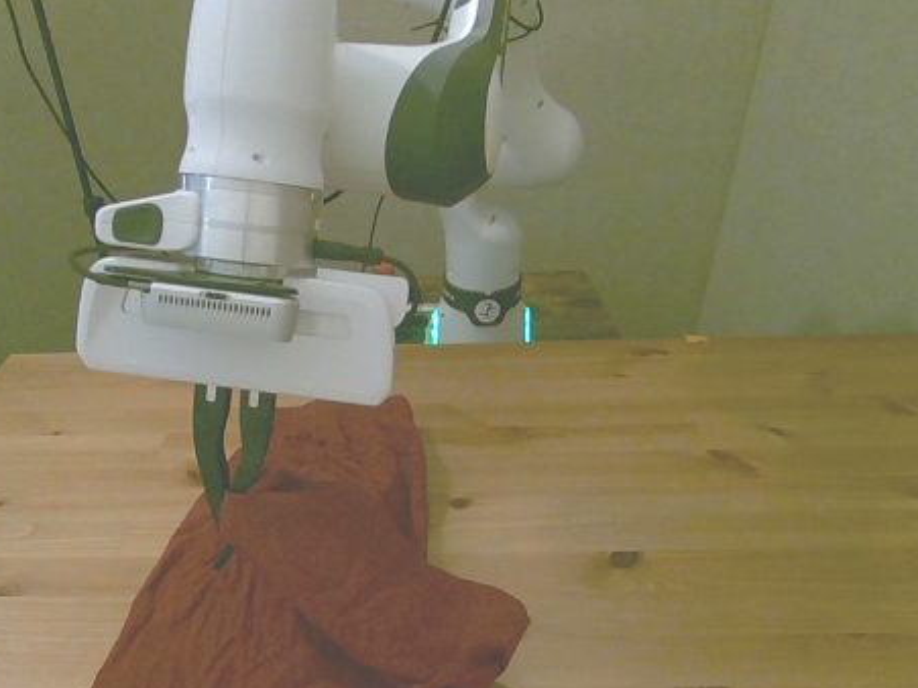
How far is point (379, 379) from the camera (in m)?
0.484
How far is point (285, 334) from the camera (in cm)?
48.2
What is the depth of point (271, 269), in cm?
46.9
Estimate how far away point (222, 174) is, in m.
0.437
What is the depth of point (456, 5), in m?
0.538
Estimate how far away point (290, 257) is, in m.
0.460
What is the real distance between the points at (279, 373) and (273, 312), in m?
0.038
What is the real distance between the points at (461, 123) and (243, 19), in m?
0.139
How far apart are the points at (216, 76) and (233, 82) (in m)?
0.010
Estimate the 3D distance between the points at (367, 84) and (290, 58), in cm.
7.3
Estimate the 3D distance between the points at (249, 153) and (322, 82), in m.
0.059
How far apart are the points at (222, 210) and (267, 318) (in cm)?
7.3
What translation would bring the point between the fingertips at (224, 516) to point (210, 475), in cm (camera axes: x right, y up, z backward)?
-0.6, 2.9, 1.8
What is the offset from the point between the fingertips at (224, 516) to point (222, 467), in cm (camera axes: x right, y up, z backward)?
0.2, 3.5, 1.8
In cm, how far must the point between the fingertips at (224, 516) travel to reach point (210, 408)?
7.9
